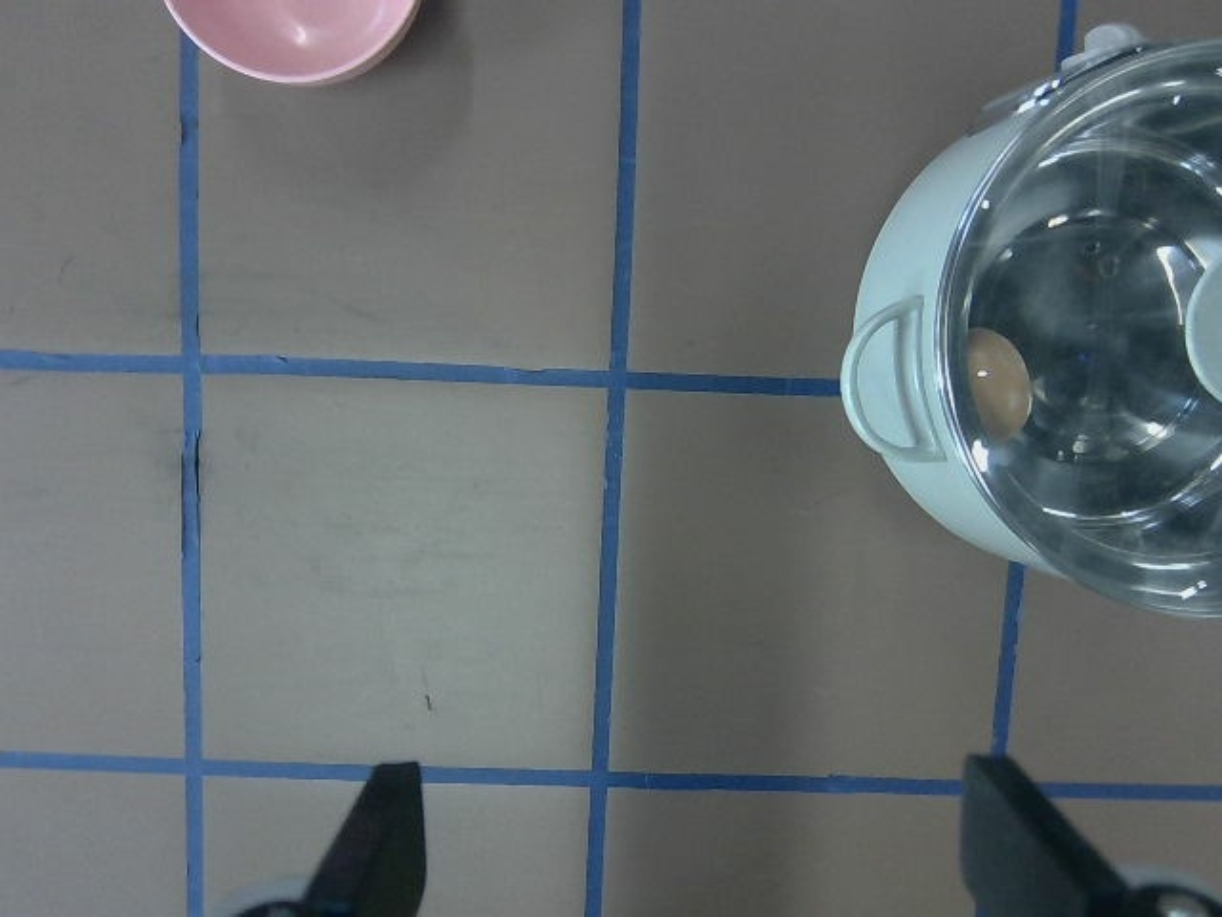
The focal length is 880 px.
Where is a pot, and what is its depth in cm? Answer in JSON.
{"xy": [1033, 371], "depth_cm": 47.3}
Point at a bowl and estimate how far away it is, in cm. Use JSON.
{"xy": [294, 42], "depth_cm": 47.2}
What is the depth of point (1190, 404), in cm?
46.8
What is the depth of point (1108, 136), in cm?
42.6
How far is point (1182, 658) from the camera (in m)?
0.530
